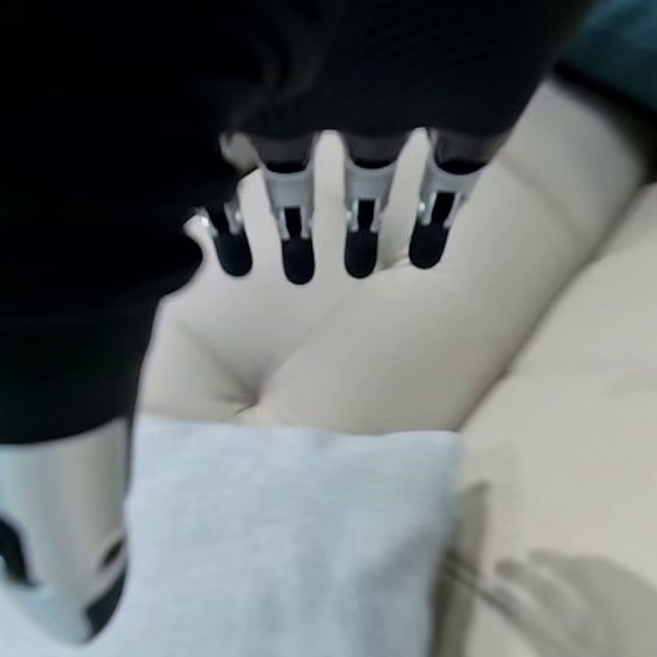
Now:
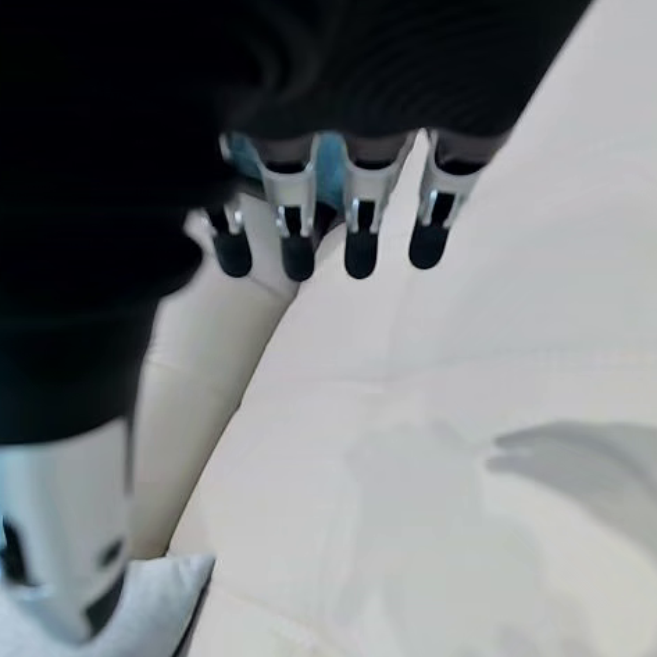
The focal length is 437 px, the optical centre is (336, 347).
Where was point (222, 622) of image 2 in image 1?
out of view
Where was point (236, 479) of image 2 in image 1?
[579, 471]
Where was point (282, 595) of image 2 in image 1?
out of view
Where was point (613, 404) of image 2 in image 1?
out of view
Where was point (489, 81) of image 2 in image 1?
on the gripper
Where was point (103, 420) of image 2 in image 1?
on the gripper
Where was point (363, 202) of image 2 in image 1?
on the gripper
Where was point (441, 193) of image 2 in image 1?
on the gripper
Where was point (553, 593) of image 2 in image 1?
out of view
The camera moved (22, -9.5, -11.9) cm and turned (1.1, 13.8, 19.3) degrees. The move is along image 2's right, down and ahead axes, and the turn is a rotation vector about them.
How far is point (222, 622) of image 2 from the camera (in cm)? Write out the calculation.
Same point in image 1: out of view, so can't triangulate
Depth: about 33.9 cm
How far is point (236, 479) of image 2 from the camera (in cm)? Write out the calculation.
Same point in image 1: (579, 471)
Lens distortion: small
Without the rotation = (579, 471) rotated by (-1.1, -13.8, -19.3) degrees = (482, 404)
Shift in x = 482 - 236 = 246 px
Pixels from centre = 482 - 336 = 146 px
Depth = (focal length * move right - pixels from centre * move ahead) / shift = (437 * 22 - 146 * (-11.9)) / 246 = (9614 - (-1737.4)) / 246 = 11351.4 / 246 = 46.1 cm
